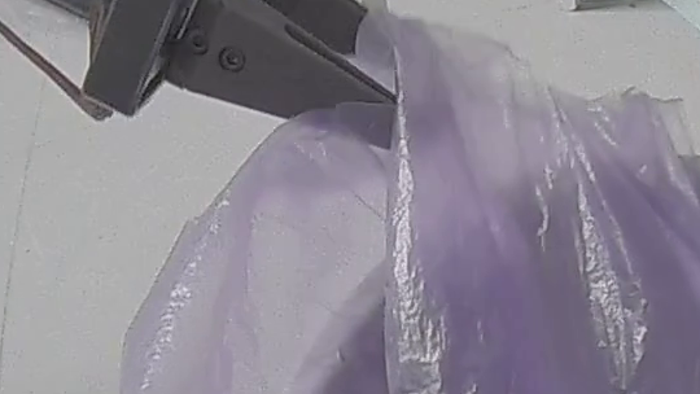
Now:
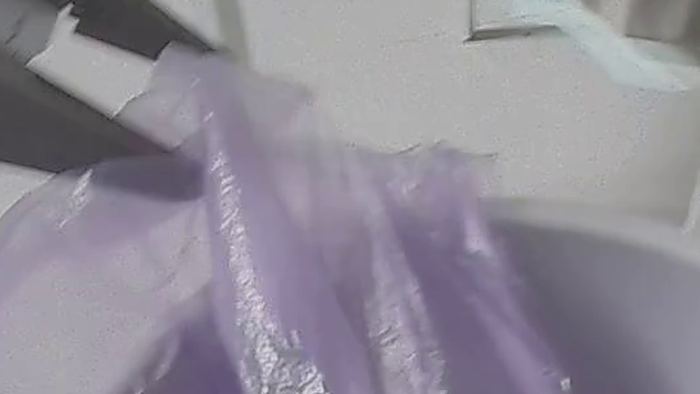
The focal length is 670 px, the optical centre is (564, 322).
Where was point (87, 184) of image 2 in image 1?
[327, 122]
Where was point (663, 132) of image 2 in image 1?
out of view
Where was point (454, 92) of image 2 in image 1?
[565, 62]
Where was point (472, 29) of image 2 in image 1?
out of view
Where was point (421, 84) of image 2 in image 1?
[532, 54]
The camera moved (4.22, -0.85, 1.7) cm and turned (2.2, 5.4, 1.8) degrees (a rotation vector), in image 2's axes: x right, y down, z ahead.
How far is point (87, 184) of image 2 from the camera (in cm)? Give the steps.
Match in image 1: (327, 122)
Lens distortion: too large to triangulate
Depth by eye ≈ 14.9 cm
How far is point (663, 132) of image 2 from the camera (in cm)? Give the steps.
Match in image 1: out of view, so can't triangulate
Depth by eye ≈ 64.5 cm
